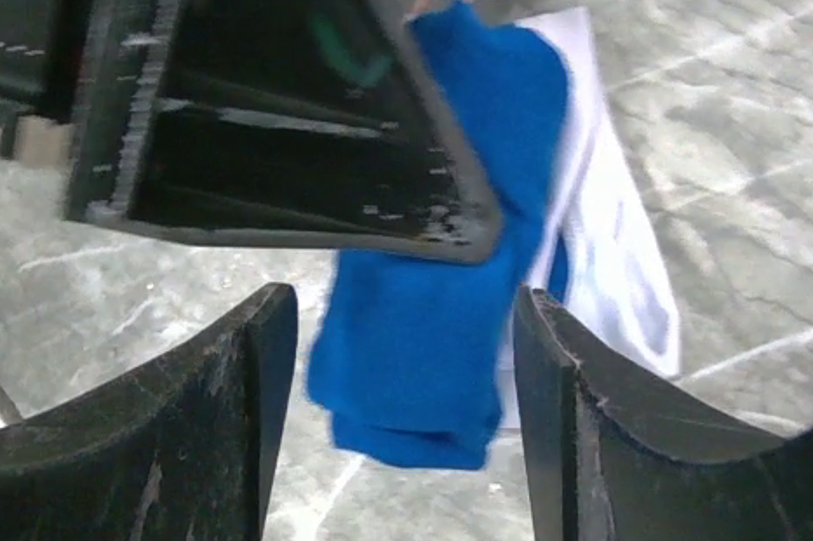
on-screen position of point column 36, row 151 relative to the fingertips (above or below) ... Above.
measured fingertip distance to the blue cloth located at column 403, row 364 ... 4 cm.
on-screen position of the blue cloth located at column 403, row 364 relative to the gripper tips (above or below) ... Below.
